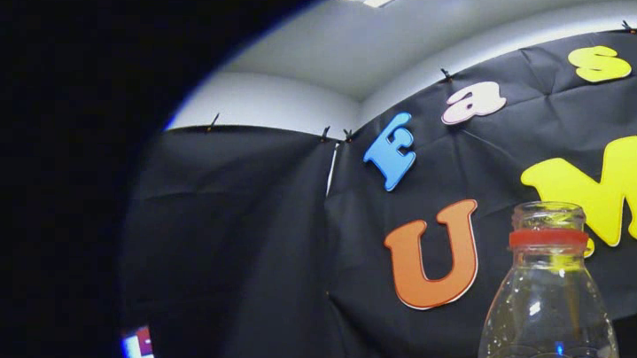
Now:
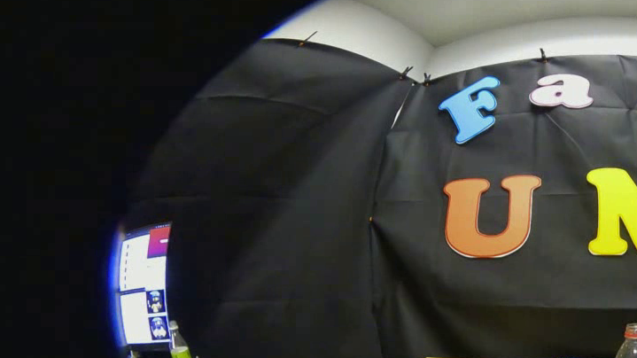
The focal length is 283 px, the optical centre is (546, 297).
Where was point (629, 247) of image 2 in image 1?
[596, 244]
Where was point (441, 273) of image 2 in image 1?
[404, 333]
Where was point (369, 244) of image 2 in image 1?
[333, 316]
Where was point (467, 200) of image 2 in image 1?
[408, 248]
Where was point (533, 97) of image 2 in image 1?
[446, 117]
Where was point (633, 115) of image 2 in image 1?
[552, 100]
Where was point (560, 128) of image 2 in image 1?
[481, 140]
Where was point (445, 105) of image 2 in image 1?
[368, 156]
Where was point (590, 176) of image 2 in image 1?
[525, 178]
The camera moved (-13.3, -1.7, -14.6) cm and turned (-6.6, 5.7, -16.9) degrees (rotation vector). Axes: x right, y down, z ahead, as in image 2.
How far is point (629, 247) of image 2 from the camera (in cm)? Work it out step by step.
Same point in image 1: (596, 244)
Lens distortion: too large to triangulate
Depth ~ 75.3 cm
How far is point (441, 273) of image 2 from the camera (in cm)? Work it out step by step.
Same point in image 1: (404, 333)
Lens distortion: too large to triangulate
Depth ~ 78.7 cm
